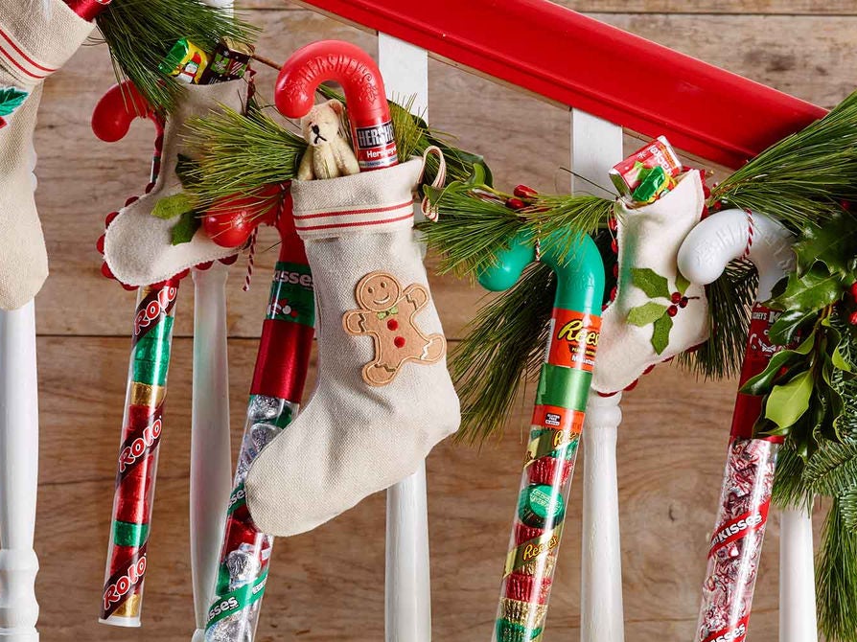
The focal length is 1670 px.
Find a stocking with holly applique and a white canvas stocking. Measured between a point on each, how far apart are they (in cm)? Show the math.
Stocking with holly applique: pixel (651, 289), depth ≈ 113.0 cm
White canvas stocking: pixel (360, 355), depth ≈ 109.8 cm
Gap in the image plane ≈ 20.1 cm
Depth gap = 113.0 - 109.8 = 3.2 cm
Distance = √(gap in the image plane² + depth gap²) = √(20.1² + 3.2²) = 20.4 cm
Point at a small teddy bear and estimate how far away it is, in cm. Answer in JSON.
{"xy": [326, 144], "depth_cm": 109.2}
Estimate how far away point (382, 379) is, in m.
1.10
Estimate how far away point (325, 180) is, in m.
1.09
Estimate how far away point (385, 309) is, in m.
1.09
